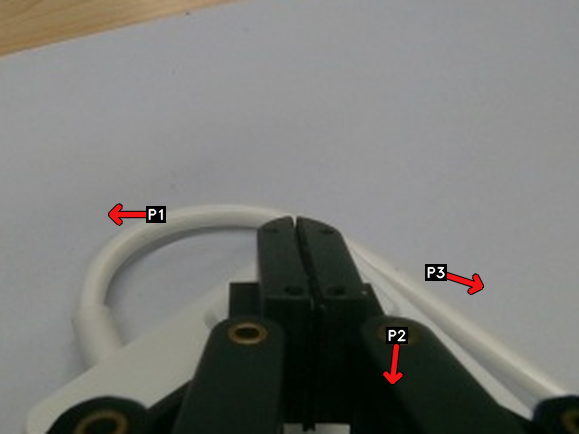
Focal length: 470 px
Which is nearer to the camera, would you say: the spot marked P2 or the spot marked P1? The spot marked P2 is closer to the camera.
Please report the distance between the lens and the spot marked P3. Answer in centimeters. Roughly 15 centimetres.
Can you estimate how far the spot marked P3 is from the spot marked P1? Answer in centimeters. Somewhere around 12 centimetres.
